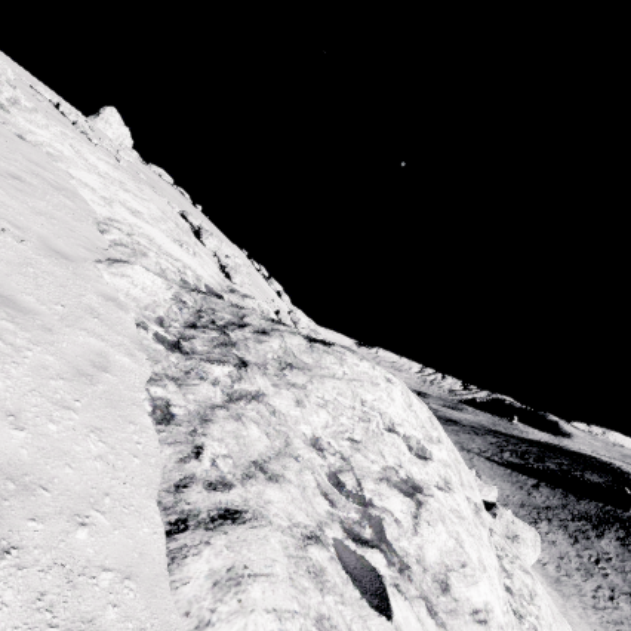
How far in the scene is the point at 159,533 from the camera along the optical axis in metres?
4.13

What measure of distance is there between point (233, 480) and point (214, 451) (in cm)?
48

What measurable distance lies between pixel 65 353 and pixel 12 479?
2119mm

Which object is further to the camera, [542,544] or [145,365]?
[542,544]

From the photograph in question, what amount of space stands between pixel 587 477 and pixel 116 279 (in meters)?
79.3

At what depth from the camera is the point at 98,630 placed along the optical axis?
300 cm

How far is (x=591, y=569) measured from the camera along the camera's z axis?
43.4 metres

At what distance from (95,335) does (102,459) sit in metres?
2.30

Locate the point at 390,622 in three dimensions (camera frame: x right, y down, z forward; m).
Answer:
(0.78, 3.31, 5.08)

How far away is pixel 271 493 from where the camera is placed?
18.0 ft

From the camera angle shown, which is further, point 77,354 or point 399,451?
point 399,451

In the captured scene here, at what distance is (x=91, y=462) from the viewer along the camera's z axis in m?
4.18

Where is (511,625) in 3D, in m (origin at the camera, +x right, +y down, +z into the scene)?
(3.33, 5.36, 8.34)

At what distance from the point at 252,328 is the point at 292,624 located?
19.1ft

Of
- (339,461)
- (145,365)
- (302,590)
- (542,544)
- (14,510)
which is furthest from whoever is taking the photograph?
(542,544)

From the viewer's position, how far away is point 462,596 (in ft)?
21.9

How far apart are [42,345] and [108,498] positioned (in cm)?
205

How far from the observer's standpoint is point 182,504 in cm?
454

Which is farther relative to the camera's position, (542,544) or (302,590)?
(542,544)

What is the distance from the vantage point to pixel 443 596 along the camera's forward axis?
6.54 meters

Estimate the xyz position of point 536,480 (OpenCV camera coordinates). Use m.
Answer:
(29.04, 22.11, 65.22)

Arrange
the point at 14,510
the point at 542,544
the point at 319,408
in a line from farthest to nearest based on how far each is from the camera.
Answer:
the point at 542,544 → the point at 319,408 → the point at 14,510

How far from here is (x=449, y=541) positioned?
23.8ft
